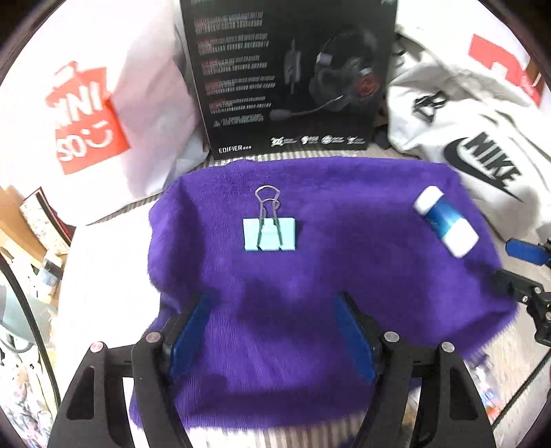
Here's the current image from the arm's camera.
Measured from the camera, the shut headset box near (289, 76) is 6.5 in away.
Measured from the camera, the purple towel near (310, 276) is 6.5 in away.
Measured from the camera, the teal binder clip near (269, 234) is 6.7 in away.
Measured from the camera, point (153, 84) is 4.7 in away.
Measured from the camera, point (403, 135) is 8.6 in away.
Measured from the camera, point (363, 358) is 2.6 in away.
